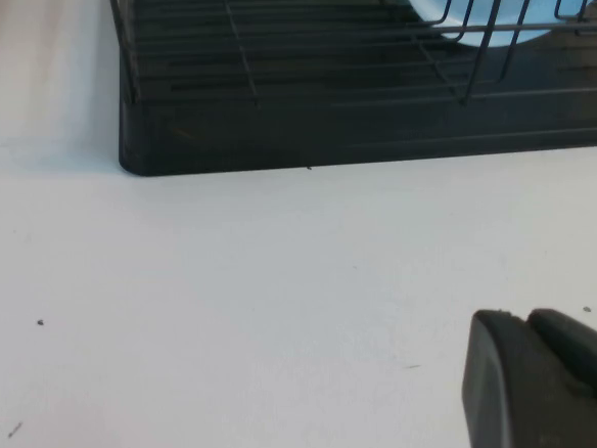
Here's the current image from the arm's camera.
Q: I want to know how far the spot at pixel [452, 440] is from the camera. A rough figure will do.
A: 25 cm
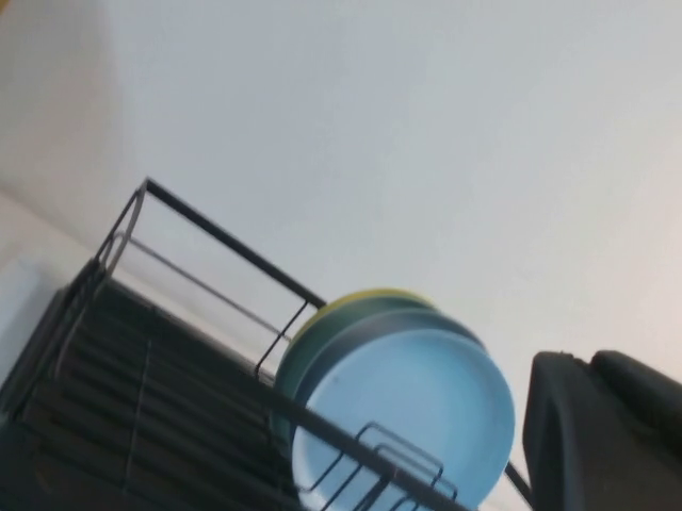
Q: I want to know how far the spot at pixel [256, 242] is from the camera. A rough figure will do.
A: 65 cm
